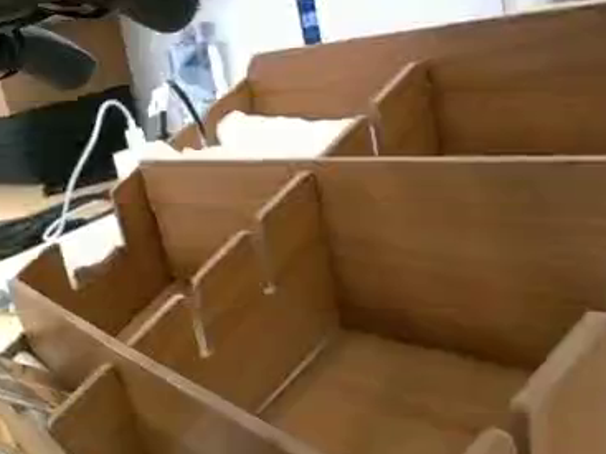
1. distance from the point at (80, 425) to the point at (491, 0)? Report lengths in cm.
51.5 cm
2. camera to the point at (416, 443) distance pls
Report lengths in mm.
173 mm
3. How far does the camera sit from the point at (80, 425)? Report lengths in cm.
17.0 cm
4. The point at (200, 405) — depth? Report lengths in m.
0.145 m
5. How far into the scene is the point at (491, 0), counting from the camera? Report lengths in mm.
592 mm
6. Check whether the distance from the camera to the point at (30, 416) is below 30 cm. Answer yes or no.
Yes
